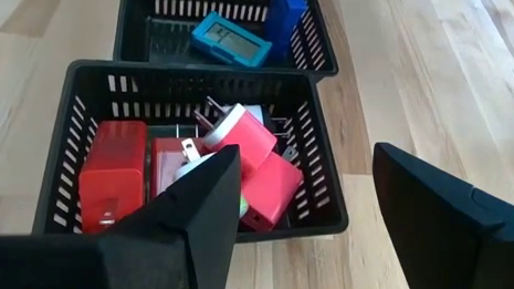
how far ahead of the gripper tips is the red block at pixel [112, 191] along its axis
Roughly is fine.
~2 in
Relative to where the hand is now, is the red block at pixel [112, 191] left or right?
left
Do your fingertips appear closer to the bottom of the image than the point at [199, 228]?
no
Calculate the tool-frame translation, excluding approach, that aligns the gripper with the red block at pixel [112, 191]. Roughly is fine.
left by 4 in and down by 2 in
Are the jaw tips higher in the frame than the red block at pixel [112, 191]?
yes
